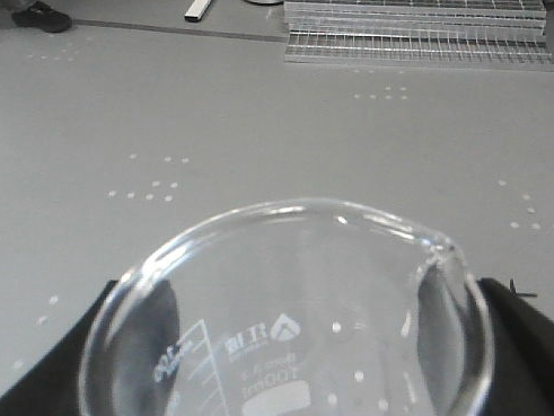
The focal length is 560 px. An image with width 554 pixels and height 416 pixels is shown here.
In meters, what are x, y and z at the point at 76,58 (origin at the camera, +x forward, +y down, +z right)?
(2.170, -0.582, -0.774)

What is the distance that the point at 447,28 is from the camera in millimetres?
2097

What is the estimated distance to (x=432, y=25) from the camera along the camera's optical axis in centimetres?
210.0

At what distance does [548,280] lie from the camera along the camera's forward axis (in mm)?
1330

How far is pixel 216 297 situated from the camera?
0.477 ft

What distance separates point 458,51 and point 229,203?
3.737 ft

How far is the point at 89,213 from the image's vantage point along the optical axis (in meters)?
1.56

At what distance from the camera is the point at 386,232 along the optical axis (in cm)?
14.5

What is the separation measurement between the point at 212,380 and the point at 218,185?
148.5 cm

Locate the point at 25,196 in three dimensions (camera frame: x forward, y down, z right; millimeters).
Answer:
(1623, -34, -710)

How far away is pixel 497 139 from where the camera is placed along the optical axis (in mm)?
1714

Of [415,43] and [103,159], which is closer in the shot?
[103,159]

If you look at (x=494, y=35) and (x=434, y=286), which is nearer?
(x=434, y=286)

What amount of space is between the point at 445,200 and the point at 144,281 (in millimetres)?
1487

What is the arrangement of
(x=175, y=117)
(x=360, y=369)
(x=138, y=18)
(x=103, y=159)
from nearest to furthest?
(x=360, y=369)
(x=103, y=159)
(x=175, y=117)
(x=138, y=18)

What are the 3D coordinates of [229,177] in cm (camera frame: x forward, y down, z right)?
(164.3, -9.0, -13.9)

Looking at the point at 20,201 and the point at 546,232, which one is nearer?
the point at 546,232

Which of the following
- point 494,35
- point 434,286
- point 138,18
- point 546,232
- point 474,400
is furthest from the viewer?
point 138,18

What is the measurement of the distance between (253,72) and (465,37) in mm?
836

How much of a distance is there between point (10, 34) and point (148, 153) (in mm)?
1068

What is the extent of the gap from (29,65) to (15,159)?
575 millimetres

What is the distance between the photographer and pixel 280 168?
1.66 m

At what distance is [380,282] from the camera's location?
148 mm
